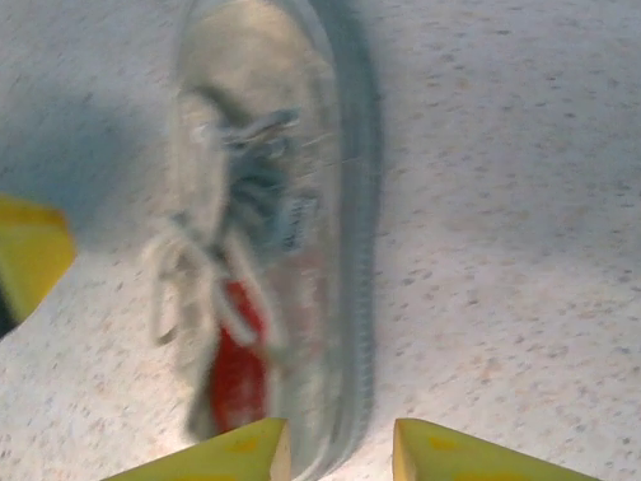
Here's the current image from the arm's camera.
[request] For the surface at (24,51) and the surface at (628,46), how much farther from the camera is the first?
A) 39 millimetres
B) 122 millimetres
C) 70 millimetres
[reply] B)
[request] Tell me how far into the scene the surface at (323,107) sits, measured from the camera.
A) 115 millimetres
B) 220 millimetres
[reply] B)
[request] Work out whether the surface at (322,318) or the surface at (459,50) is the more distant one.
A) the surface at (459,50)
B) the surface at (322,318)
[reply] A)
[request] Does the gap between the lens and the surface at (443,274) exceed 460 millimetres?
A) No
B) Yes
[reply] A)
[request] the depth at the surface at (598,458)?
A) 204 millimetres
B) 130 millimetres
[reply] A)
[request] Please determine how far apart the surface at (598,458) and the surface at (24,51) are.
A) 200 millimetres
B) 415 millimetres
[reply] B)
